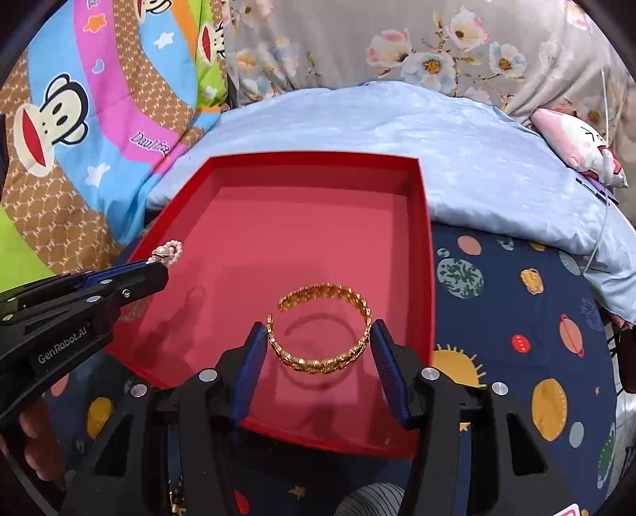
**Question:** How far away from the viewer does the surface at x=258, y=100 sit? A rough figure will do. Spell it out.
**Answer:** eighty-nine centimetres

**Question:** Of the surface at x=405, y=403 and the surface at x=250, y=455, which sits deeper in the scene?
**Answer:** the surface at x=250, y=455

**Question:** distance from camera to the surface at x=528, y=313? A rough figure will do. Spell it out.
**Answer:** seventeen centimetres

